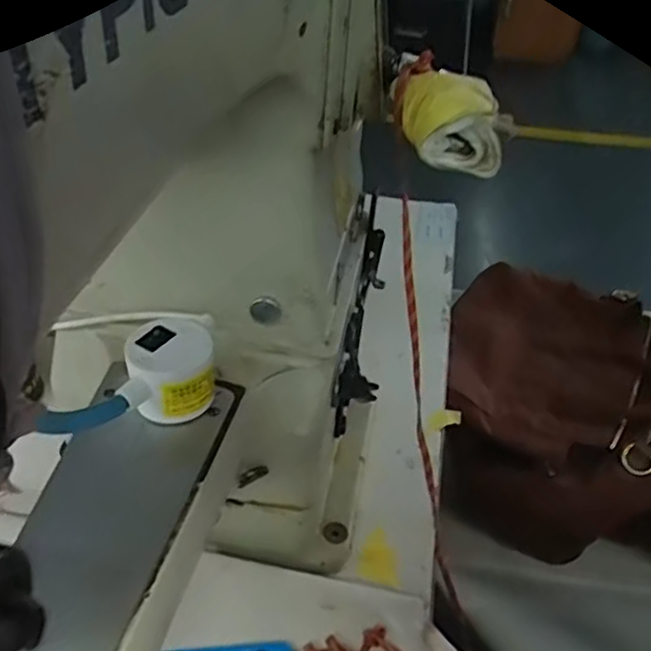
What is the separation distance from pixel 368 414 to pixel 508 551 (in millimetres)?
273

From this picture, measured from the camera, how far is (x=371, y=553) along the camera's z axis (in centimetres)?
41.8

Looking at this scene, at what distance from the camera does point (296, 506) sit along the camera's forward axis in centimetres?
36.9

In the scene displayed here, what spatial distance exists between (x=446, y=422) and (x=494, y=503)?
0.19 meters

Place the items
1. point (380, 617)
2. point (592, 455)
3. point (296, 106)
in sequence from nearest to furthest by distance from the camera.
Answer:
point (296, 106) < point (380, 617) < point (592, 455)

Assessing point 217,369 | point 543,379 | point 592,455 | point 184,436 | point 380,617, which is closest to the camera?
point 184,436

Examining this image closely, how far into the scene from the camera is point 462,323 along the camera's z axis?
0.75m

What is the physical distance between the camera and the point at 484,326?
0.73 m

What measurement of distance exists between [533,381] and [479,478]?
0.13m

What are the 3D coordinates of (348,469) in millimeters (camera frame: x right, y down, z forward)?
(16, 101, 464)

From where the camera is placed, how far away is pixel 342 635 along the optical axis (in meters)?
0.35

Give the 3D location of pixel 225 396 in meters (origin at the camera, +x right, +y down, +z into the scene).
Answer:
(-0.045, 0.032, 0.301)

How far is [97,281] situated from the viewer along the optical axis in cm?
32.6

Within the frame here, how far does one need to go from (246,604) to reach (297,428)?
117mm

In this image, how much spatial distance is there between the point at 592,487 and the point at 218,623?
394 mm

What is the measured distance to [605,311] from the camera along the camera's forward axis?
0.81 meters

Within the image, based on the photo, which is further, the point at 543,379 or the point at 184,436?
the point at 543,379

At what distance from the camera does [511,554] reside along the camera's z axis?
653mm

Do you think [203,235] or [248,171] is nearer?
[248,171]

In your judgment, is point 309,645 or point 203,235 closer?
point 203,235

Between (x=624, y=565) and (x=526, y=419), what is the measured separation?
0.16 meters

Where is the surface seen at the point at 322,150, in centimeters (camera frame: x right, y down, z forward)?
(-0.1, -6.9, 26.3)

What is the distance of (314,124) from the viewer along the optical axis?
25.3cm
